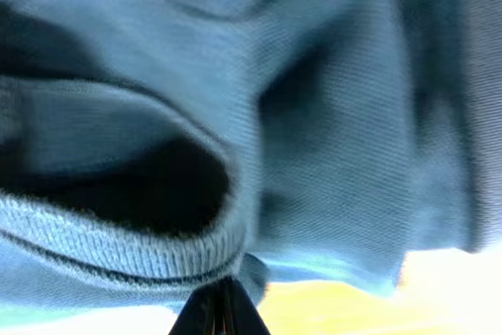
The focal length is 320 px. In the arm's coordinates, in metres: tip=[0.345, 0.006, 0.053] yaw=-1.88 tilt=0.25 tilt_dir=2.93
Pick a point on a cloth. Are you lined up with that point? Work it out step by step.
Cloth: at (321, 145)
Where the gripper would land: (222, 162)
Gap right in the image ≈ 0.030 m
Gap up in the image ≈ 0.033 m
Image right, in the arm's axes = (cos(yaw), sin(yaw)) = (cos(-1.88), sin(-1.88)) = (-0.304, -0.953)
Image up, in the arm's axes = (-sin(yaw), cos(yaw)) = (0.953, -0.304)
Move = gap right × image right + gap up × image up = 0.030 × (-0.304, -0.953) + 0.033 × (0.953, -0.304) = (0.022, -0.039) m
New position = tip + move = (0.345, 0.006) + (0.022, -0.039) = (0.367, -0.033) m
Distance to move = √(0.022² + (-0.039)²) = 0.045 m
Lined up (within 0.02 m)? 0.045 ≥ 0.02, so no
